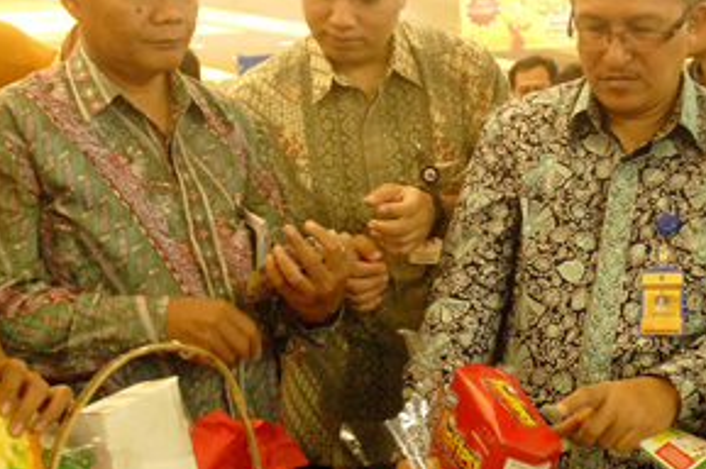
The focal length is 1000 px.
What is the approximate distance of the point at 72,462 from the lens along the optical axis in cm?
119

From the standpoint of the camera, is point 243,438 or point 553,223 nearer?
point 243,438

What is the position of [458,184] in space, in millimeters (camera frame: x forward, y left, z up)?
(2229, -235, 110)

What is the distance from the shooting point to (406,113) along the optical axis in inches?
90.8

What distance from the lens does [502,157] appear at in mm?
1879

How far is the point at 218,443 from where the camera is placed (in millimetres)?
1395

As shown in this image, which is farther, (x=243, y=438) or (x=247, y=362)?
(x=247, y=362)

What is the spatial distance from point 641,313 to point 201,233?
0.81 m

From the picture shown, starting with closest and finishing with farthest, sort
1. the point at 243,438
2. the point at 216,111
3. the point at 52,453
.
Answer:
the point at 52,453 < the point at 243,438 < the point at 216,111

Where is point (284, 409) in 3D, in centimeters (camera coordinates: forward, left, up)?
(229, 16, -40)

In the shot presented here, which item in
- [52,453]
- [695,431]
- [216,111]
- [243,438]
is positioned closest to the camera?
[52,453]

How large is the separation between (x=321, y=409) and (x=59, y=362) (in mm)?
681

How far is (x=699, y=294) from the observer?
5.52 feet

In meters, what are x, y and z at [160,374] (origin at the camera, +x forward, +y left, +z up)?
(1.79, 0.34, -0.25)

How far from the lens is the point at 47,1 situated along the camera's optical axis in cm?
1415

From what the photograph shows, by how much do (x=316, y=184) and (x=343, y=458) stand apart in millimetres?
780

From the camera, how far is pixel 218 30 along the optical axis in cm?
1566

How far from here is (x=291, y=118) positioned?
227 cm

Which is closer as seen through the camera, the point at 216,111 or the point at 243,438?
the point at 243,438

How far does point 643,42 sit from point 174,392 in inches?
39.7

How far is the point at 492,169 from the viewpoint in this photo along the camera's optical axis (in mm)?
1878

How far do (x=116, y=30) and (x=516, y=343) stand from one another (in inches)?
35.4

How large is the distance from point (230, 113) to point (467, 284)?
1.92 feet
